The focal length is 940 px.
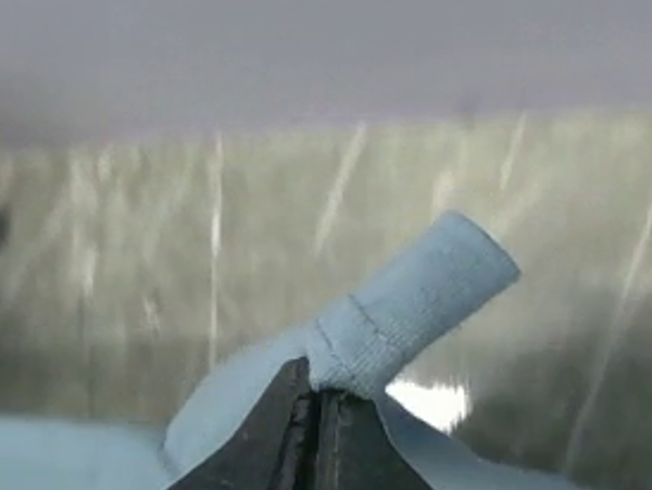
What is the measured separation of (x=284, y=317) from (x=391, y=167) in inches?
3.36

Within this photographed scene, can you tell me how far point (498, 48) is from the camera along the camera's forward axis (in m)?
0.313

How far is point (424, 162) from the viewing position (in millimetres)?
399

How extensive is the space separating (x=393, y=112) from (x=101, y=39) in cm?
12.3

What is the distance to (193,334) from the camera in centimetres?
46.9

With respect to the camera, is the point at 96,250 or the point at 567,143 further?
the point at 96,250

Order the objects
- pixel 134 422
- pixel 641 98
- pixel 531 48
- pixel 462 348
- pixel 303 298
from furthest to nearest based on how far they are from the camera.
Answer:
pixel 134 422
pixel 303 298
pixel 462 348
pixel 641 98
pixel 531 48

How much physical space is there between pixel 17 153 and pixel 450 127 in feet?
1.058

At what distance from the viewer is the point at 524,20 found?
0.287 m

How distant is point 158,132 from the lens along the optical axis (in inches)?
19.35

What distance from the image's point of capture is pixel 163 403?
47.4cm

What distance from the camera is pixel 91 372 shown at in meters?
0.515

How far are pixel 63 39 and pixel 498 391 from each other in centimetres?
21.7

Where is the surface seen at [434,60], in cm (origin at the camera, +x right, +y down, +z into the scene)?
(3.8, -6.5, 33.1)

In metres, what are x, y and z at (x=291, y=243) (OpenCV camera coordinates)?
(-0.016, 0.000, 0.439)

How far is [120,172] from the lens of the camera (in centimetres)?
53.0

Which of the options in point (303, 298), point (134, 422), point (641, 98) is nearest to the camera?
point (641, 98)

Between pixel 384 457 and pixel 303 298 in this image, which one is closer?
pixel 384 457

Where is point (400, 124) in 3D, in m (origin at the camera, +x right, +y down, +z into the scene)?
(0.033, -0.052, 0.410)

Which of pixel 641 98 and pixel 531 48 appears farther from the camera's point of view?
pixel 641 98

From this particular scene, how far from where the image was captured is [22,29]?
0.369m

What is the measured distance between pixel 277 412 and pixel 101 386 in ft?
1.348

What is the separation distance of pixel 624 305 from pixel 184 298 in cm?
23.1
